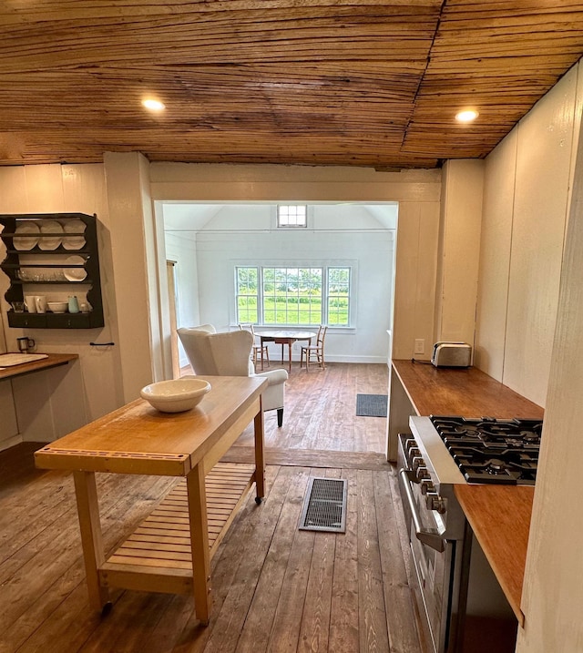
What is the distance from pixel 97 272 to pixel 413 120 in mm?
2572

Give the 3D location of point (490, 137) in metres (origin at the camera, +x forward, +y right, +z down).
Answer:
(2.13, 1.24, -1.18)

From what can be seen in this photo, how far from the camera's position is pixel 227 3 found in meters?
1.11

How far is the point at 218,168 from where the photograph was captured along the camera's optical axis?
2732 millimetres

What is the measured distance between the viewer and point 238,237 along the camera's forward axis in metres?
7.21

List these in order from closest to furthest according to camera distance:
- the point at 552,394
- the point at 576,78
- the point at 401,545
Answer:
the point at 552,394
the point at 576,78
the point at 401,545

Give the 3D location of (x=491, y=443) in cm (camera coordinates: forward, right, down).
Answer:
(125, 74, 43)

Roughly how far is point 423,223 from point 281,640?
270 cm

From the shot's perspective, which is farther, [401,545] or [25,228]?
[25,228]

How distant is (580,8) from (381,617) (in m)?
2.45

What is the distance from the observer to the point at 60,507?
2.30 m

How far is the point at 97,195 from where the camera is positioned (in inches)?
110

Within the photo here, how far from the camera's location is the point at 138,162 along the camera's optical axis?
2574 millimetres

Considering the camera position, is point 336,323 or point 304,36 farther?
point 336,323

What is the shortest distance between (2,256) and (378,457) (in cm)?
372

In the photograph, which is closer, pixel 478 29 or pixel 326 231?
pixel 478 29

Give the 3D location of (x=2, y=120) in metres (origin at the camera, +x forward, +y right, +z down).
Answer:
(2.03, -1.72, -1.23)

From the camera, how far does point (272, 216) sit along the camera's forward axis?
6992 millimetres

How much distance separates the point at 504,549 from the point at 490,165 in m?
2.42

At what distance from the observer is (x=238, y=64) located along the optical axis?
4.72 ft

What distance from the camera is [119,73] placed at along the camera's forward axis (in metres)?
1.51

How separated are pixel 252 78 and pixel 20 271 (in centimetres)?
263

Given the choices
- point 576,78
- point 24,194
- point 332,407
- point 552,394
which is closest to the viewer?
point 552,394
